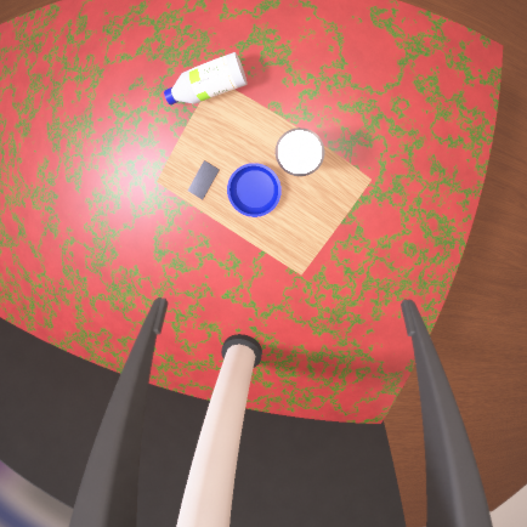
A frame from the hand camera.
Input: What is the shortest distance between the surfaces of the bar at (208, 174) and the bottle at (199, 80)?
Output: 10.3 centimeters
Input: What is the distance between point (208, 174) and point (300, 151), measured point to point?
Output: 20.6 centimeters
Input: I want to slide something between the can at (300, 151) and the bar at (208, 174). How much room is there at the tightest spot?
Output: 11.2 centimeters
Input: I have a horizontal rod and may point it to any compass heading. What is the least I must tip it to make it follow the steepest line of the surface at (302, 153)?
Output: 0 deg
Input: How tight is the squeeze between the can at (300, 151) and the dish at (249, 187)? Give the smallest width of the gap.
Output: 2.2 centimeters
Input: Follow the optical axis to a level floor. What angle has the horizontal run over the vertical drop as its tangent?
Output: 23 deg
